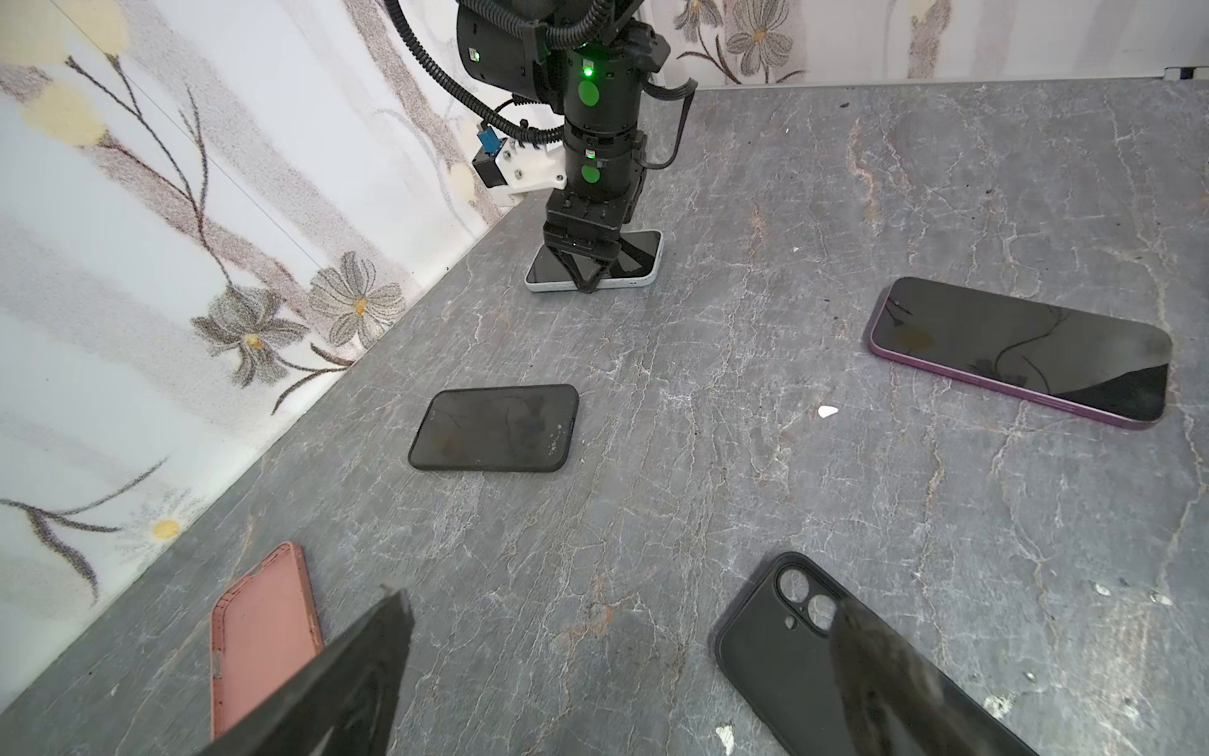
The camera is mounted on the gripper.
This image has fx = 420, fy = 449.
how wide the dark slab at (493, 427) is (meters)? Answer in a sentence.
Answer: The dark slab at (493, 427) measures 0.076 meters across.
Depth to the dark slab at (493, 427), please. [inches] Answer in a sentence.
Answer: Looking through the camera, the dark slab at (493, 427) is about 14.2 inches away.
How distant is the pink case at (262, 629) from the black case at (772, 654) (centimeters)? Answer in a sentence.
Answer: In the real scene, the black case at (772, 654) and the pink case at (262, 629) are separated by 37.4 centimeters, point to point.
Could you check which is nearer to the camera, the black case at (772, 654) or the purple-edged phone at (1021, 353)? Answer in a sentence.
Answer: Between the purple-edged phone at (1021, 353) and the black case at (772, 654), the nearer to the camera turns out to be the black case.
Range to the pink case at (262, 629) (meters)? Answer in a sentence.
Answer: From the viewpoint of this photo, the pink case at (262, 629) is 0.326 meters away.
